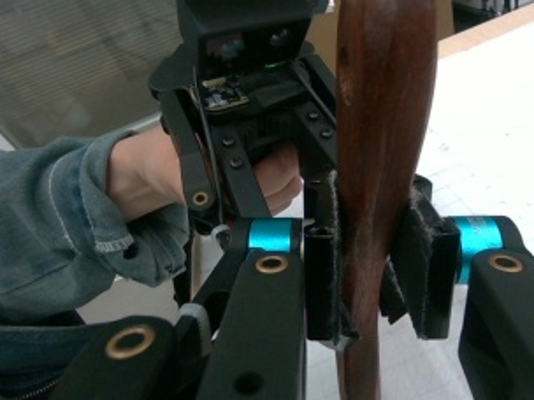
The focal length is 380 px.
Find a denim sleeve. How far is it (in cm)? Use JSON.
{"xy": [46, 242], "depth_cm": 28.0}
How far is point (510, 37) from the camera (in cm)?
48.7
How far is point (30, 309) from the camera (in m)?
0.296
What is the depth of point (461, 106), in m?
0.399
